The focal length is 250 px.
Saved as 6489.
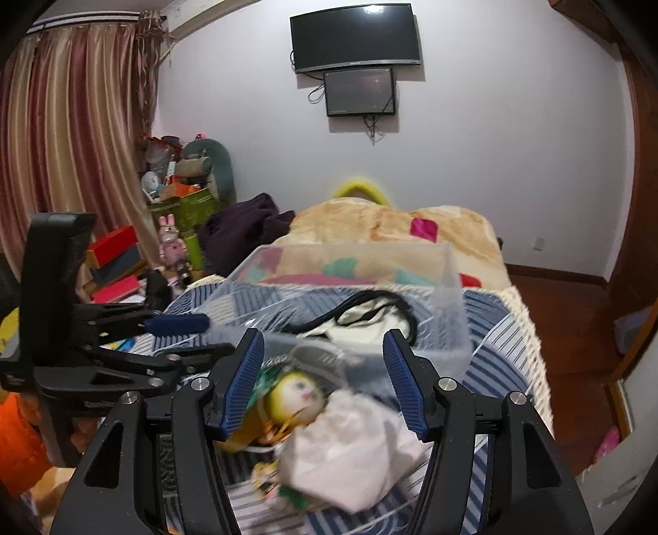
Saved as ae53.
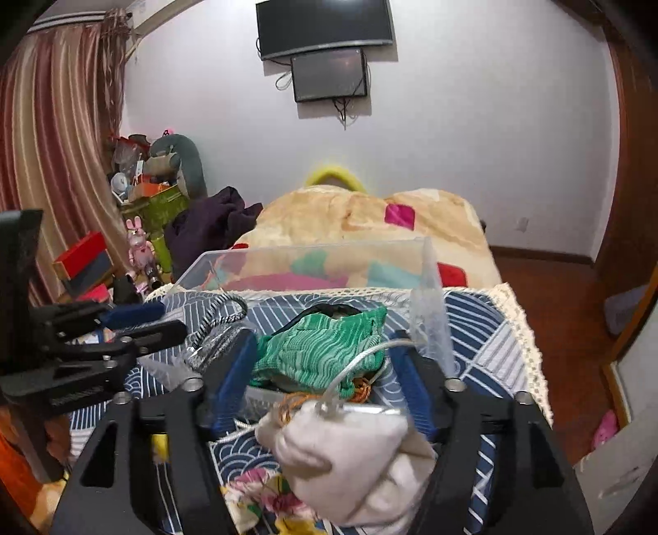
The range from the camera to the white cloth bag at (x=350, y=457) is 7.4 cm.
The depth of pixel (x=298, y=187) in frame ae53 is 149.2 cm.
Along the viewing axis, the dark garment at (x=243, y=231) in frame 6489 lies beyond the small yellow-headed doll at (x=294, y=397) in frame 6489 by 56.1 cm.
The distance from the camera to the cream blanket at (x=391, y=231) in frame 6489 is 69.4 cm.
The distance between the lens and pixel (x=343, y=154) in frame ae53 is 132.1 cm.
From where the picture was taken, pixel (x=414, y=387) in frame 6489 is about 7.7 cm away.
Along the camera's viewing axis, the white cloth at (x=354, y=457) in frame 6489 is 11.6 cm out.
